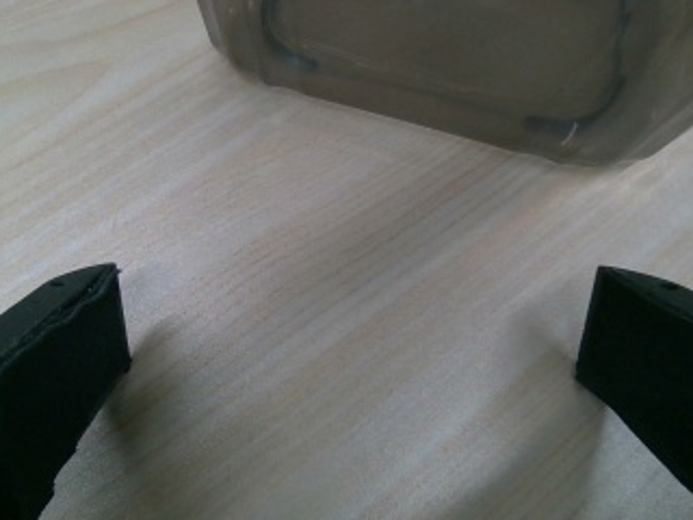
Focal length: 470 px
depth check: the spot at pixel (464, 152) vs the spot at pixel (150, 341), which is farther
the spot at pixel (464, 152)
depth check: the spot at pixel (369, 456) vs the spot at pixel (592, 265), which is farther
the spot at pixel (592, 265)
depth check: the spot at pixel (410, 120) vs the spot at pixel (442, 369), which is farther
the spot at pixel (410, 120)
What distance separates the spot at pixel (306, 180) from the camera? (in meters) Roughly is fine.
~0.12 m
